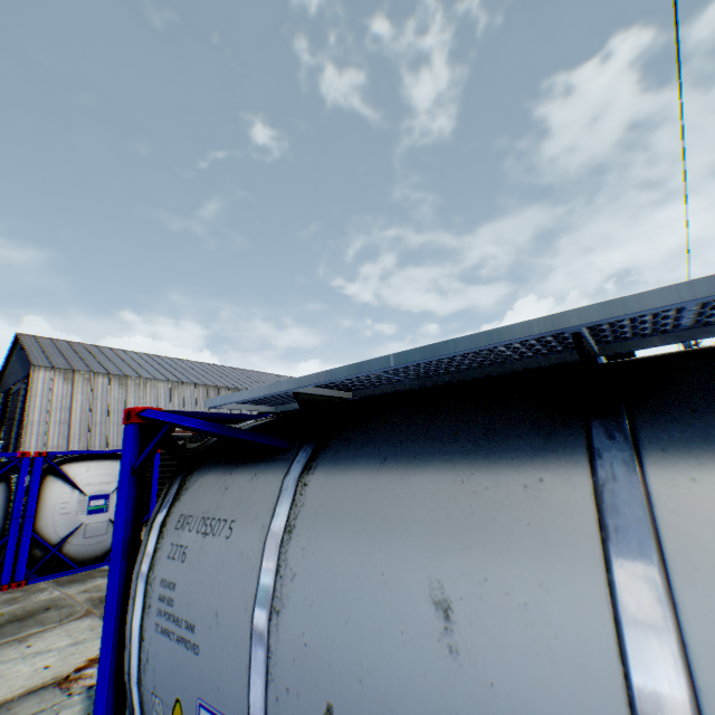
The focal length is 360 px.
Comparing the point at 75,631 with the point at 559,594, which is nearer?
the point at 559,594

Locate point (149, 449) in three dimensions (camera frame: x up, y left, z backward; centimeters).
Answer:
(-73, 165, -283)

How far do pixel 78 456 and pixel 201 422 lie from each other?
32.2ft

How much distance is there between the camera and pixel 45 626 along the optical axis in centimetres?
607

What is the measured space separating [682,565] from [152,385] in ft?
143

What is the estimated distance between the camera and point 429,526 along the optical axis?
139 cm

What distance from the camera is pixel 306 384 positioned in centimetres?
195

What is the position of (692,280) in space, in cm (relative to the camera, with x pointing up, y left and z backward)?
(22, -96, -102)

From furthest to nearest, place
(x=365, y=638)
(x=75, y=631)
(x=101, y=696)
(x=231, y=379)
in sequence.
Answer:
1. (x=231, y=379)
2. (x=75, y=631)
3. (x=101, y=696)
4. (x=365, y=638)

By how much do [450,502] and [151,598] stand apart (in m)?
2.23

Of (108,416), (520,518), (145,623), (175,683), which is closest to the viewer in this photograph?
(520,518)

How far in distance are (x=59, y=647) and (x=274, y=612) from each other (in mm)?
6274

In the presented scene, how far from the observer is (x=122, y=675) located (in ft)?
8.33

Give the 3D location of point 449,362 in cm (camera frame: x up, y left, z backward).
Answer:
(-3, -46, -179)

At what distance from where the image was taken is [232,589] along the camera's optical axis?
1898 mm

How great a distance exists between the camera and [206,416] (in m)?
3.41

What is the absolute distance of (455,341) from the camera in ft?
4.75

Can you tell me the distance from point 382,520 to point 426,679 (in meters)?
0.52

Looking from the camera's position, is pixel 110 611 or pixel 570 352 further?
pixel 110 611

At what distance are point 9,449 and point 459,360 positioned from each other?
45168 mm

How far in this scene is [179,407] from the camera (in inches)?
1551

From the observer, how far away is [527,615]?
108cm
